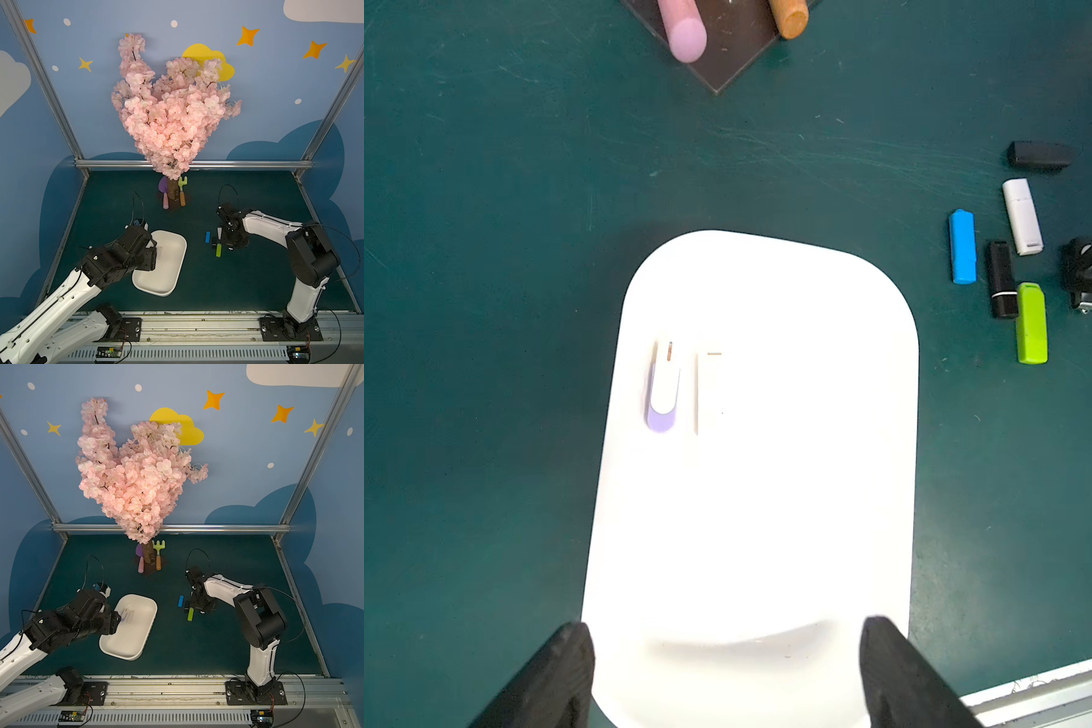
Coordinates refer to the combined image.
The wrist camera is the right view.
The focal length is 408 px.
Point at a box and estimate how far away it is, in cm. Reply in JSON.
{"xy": [752, 535], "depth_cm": 26.6}
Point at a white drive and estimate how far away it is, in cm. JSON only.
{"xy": [713, 390], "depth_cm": 27.1}
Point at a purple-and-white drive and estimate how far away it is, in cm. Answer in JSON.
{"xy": [661, 390], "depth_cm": 25.9}
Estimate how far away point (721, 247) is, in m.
0.222
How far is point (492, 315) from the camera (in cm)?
26.2
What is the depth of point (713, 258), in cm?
22.6
